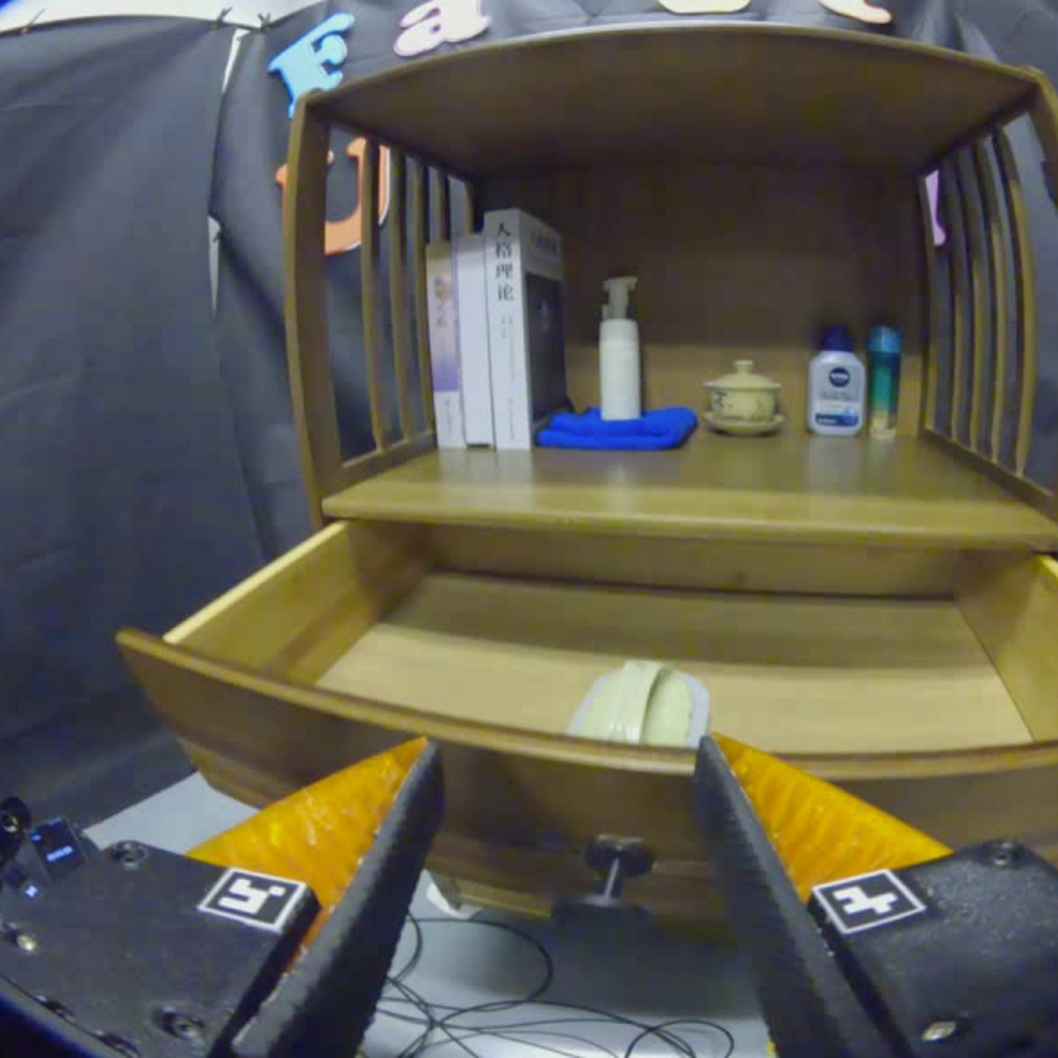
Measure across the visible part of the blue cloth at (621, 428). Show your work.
Physical span ≈ 14.8 cm
Edge pixels: (542, 428), (693, 428)
Span in pixels = 693 − 542 = 151 px
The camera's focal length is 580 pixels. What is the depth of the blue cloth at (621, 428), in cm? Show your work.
Distance from the camera = focal length × physical span ÷ span in pixels = 580 × 14.8 ÷ 151 = 56.8 cm
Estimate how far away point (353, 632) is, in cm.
41.1
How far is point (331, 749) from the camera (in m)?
0.191
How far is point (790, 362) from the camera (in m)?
0.612
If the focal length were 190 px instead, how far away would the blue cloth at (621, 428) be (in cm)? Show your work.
Distance from the camera = focal length × physical span ÷ span in pixels = 190 × 14.8 ÷ 151 = 18.6 cm
